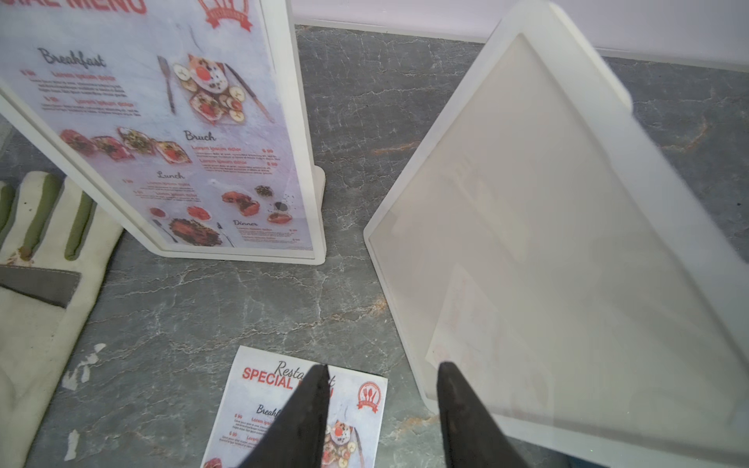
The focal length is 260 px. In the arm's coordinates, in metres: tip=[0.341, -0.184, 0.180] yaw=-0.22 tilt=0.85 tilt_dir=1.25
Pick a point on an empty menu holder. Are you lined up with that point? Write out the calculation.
Empty menu holder: at (546, 243)
Spot straight below the gripper: (359, 356)
Error right in the picture: about 0.072 m
Error up in the picture: about 0.048 m
Picture right, in the arm's axes = (cos(yaw), sin(yaw)) = (cos(-0.22), sin(-0.22)) = (0.976, -0.218)
Picture up, in the arm's axes = (-sin(yaw), cos(yaw)) = (0.218, 0.976)
Move = error right * picture right + error up * picture up = 0.072 * (0.976, -0.218) + 0.048 * (0.218, 0.976) = (0.081, 0.031) m
New position = tip + move = (0.341, -0.184) + (0.081, 0.031) = (0.422, -0.153) m
Length of the move = sqrt(0.081^2 + 0.031^2) = 0.087 m
Lined up (within 0.02 m)? 0.087 >= 0.02, so no
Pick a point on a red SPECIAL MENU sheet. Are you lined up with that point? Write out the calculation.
Red SPECIAL MENU sheet: at (162, 121)
Spot straight below the gripper: (359, 356)
Error right in the picture: about -0.119 m
Error up in the picture: about 0.121 m
Picture right, in the arm's axes = (cos(yaw), sin(yaw)) = (cos(-0.22), sin(-0.22)) = (0.976, -0.218)
Picture up, in the arm's axes = (-sin(yaw), cos(yaw)) = (0.218, 0.976)
Move = error right * picture right + error up * picture up = -0.119 * (0.976, -0.218) + 0.121 * (0.218, 0.976) = (-0.090, 0.144) m
New position = tip + move = (0.341, -0.184) + (-0.090, 0.144) = (0.251, -0.040) m
Length of the move = sqrt((-0.090)^2 + 0.144^2) = 0.170 m
Lined up (within 0.02 m)? 0.170 >= 0.02, so no
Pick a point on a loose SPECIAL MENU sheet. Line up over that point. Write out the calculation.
Loose SPECIAL MENU sheet: at (251, 422)
Spot straight below the gripper: (359, 356)
Error right in the picture: about -0.092 m
Error up in the picture: about -0.048 m
Picture right, in the arm's axes = (cos(yaw), sin(yaw)) = (cos(-0.22), sin(-0.22)) = (0.976, -0.218)
Picture up, in the arm's axes = (-sin(yaw), cos(yaw)) = (0.218, 0.976)
Move = error right * picture right + error up * picture up = -0.092 * (0.976, -0.218) + (-0.048) * (0.218, 0.976) = (-0.100, -0.027) m
New position = tip + move = (0.341, -0.184) + (-0.100, -0.027) = (0.241, -0.211) m
Length of the move = sqrt((-0.100)^2 + (-0.027)^2) = 0.104 m
Lined up already (within 0.02 m)? 0.104 >= 0.02, so no
